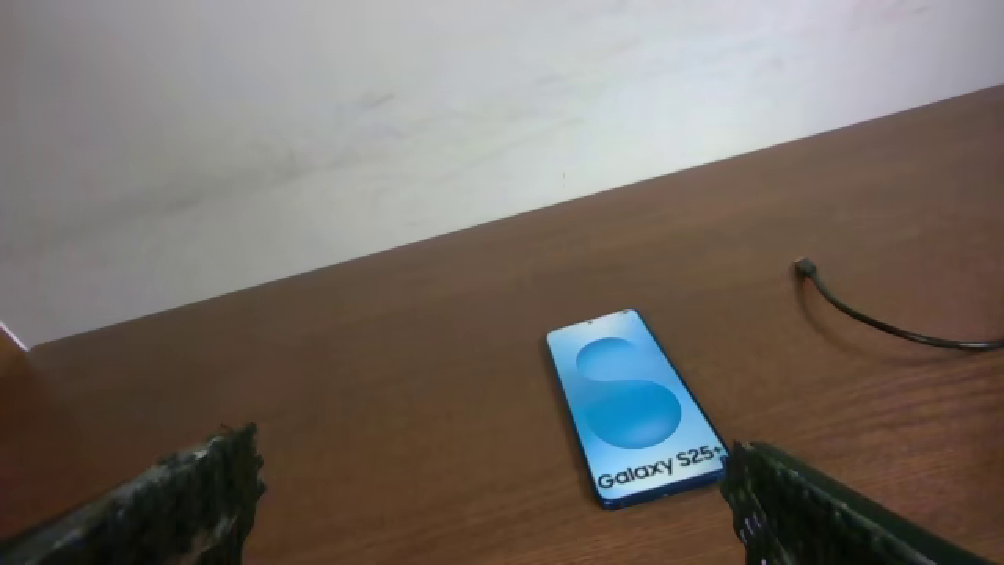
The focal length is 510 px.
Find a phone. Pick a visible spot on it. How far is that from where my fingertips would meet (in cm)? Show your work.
Where the fingertips would meet: pixel (498, 465), depth ≈ 9.5 cm
Phone: pixel (653, 446), depth ≈ 29.4 cm
Forward = object depth - fingertip depth = 29.4 - 9.5 = 19.9 cm
Right of the fingertips ≈ 8.8 cm
Down from the fingertips ≈ 6.0 cm
Straight-line distance = √(forward² + right² + down²) = √(19.9² + 8.8² + 6.0²) = 22.6 cm
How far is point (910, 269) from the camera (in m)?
0.38
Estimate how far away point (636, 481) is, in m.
0.28
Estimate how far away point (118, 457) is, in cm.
42.0
